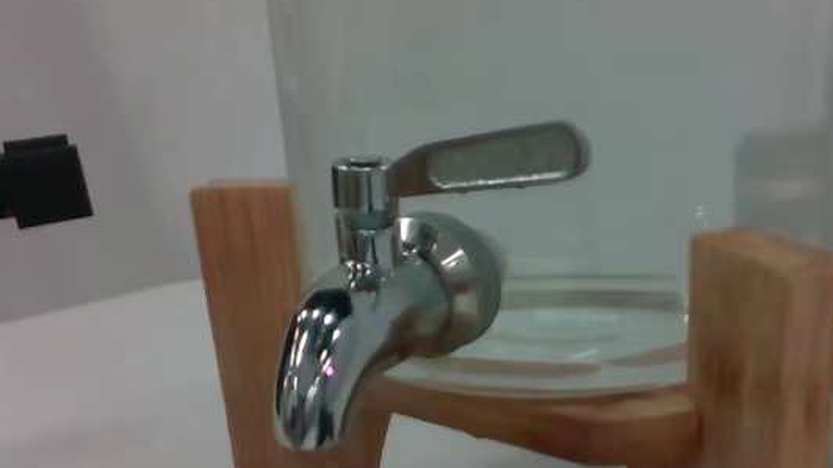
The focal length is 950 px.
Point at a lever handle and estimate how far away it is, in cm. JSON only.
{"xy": [540, 154], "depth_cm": 17.2}
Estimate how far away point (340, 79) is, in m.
0.217
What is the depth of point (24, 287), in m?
0.848
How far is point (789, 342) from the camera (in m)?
0.193
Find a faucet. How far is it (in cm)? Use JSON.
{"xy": [412, 288], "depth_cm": 20.3}
